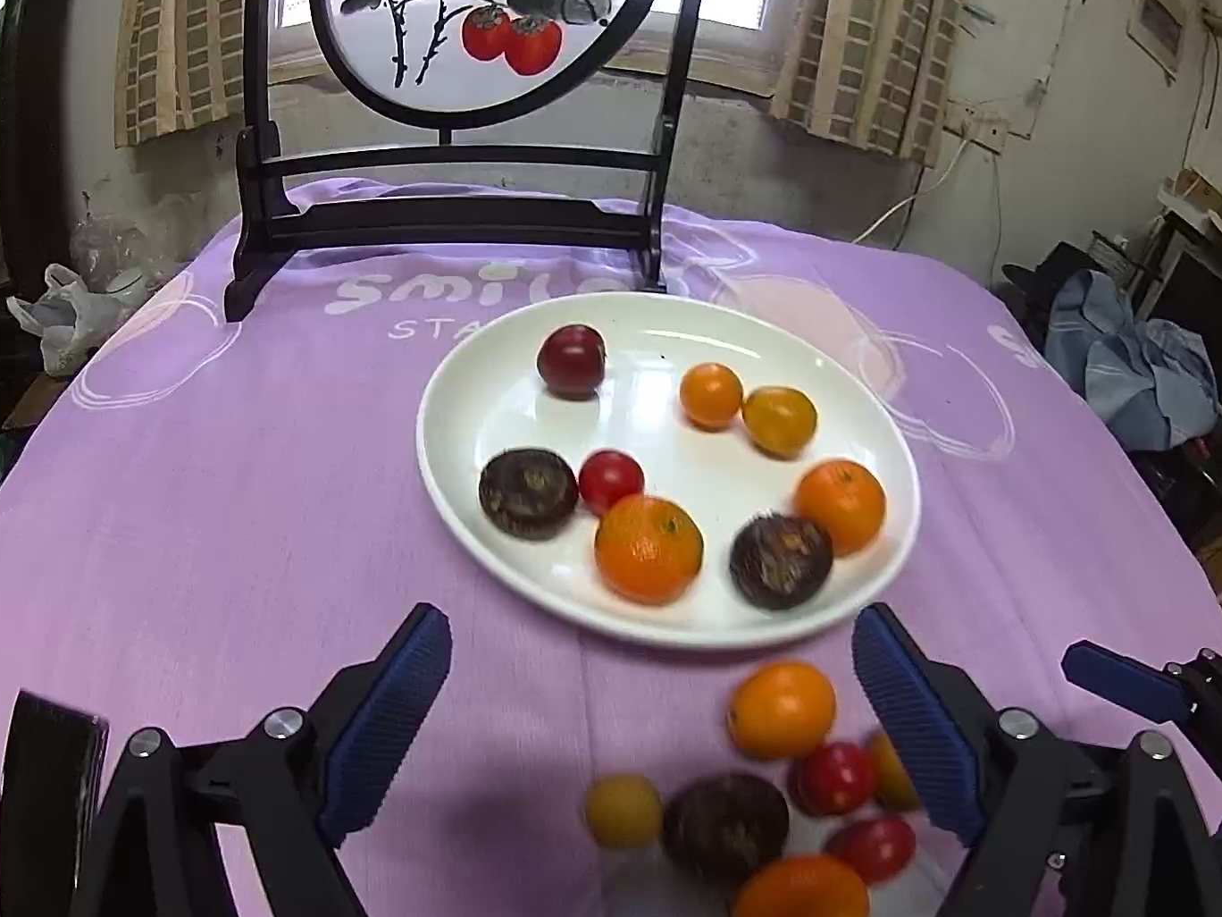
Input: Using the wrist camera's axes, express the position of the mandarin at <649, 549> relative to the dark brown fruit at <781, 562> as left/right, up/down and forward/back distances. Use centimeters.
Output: left by 5.3 cm, up by 0.7 cm, back by 0.8 cm
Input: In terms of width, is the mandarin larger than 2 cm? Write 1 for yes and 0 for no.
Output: 1
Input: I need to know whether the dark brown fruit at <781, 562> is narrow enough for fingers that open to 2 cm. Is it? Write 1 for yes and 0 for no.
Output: 0
